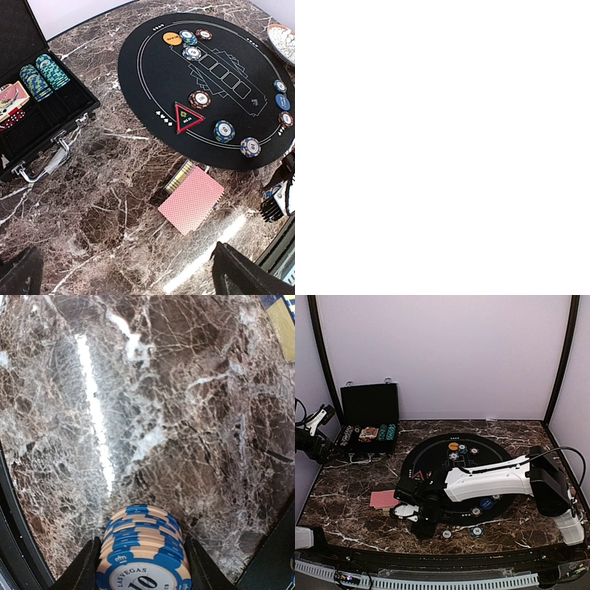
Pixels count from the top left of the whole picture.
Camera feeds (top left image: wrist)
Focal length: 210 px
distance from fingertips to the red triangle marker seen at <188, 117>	35.4 cm
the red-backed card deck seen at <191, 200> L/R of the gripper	right
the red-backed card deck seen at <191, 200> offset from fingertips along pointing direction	19.4 cm
